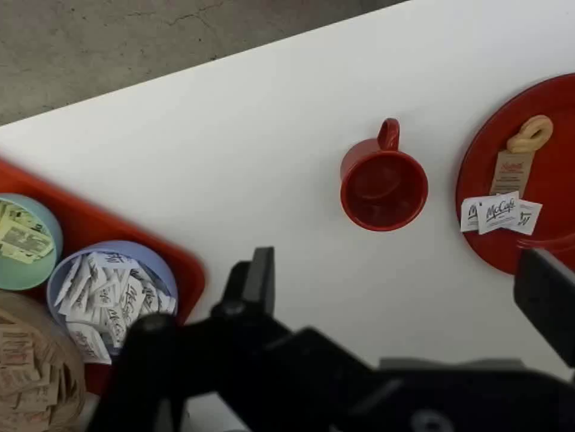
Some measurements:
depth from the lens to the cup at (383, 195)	540 mm
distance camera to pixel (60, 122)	532 mm
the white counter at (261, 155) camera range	535 mm
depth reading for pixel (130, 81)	1404 mm
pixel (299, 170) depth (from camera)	539 mm
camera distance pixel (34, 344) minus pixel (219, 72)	108 mm
